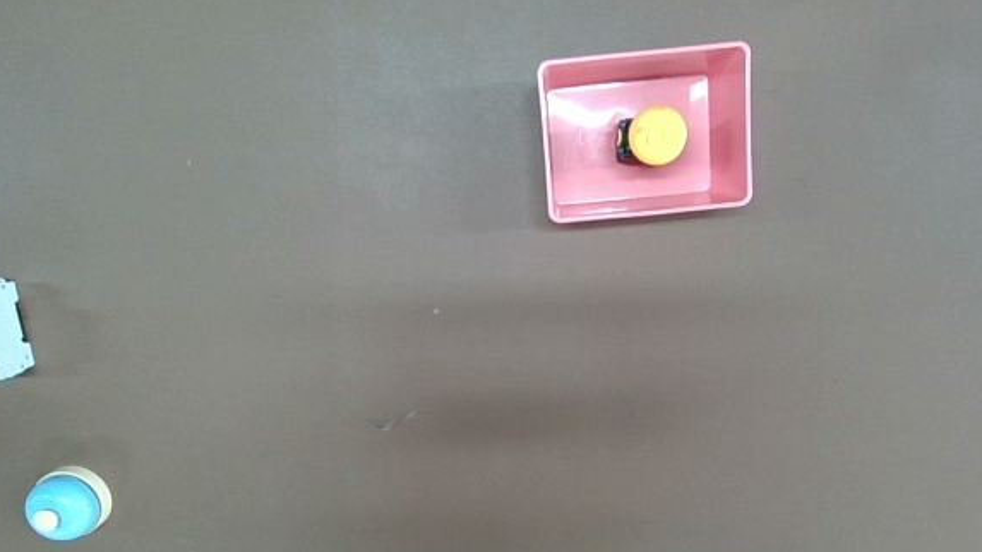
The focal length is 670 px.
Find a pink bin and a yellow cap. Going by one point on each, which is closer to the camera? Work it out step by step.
Pink bin: at (588, 91), depth ≈ 51.0 cm
Yellow cap: at (657, 132), depth ≈ 44.3 cm
Comparison: 44.3 < 51.0
Closer: yellow cap
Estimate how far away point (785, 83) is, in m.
0.51
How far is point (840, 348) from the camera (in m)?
0.56
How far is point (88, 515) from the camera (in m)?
0.57
